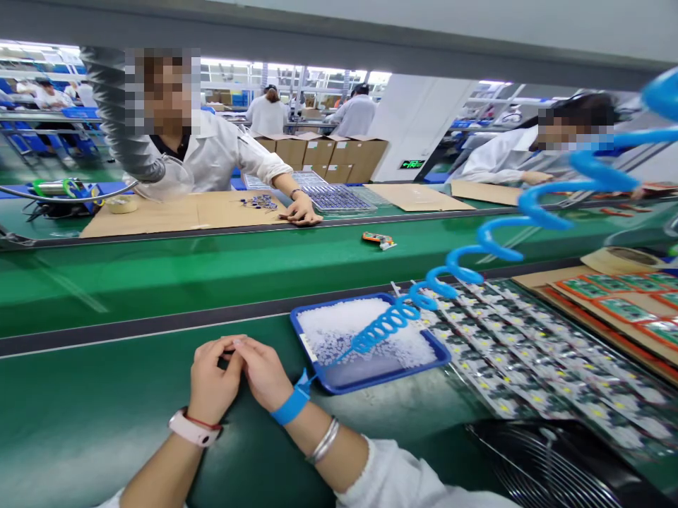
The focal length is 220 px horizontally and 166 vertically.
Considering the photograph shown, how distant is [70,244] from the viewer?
397 millimetres

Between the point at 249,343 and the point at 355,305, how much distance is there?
0.737ft

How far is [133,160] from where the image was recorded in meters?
0.336

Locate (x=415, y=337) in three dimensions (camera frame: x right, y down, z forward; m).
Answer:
(0.122, 0.194, 0.447)

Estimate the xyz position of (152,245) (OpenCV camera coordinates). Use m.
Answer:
(-0.527, -0.034, 0.509)

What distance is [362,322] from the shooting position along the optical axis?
0.437 m

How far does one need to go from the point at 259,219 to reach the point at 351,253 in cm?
30.9

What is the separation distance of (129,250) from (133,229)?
0.284ft

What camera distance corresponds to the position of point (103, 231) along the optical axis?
43.8 centimetres

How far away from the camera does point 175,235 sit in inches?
20.30

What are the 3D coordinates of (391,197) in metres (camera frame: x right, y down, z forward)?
(0.211, -0.329, 1.083)

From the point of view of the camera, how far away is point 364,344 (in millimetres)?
407

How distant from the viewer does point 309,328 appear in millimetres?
391

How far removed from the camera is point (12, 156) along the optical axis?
69.17 inches

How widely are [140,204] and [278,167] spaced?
526 mm

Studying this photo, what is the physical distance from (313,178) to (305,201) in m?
0.941

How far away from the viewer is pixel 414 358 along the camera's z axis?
419mm
